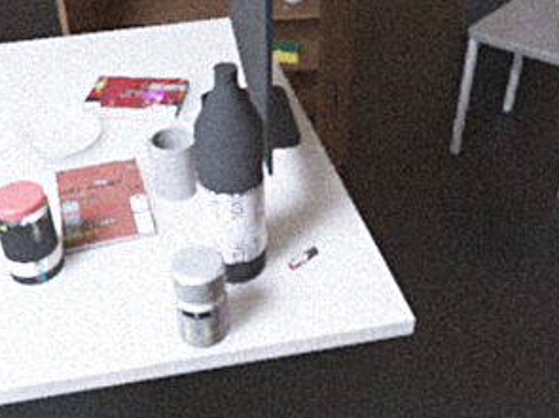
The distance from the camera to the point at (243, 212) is 34.6 inches.
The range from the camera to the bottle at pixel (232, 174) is 32.9 inches.
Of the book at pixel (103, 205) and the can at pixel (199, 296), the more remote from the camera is the book.
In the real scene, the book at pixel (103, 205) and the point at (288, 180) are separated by 11.9 inches, point to point.
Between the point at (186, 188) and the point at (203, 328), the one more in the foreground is the point at (203, 328).
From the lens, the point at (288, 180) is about 44.8 inches away.
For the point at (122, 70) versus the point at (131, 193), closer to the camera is the point at (131, 193).
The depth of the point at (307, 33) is 91.8 inches.
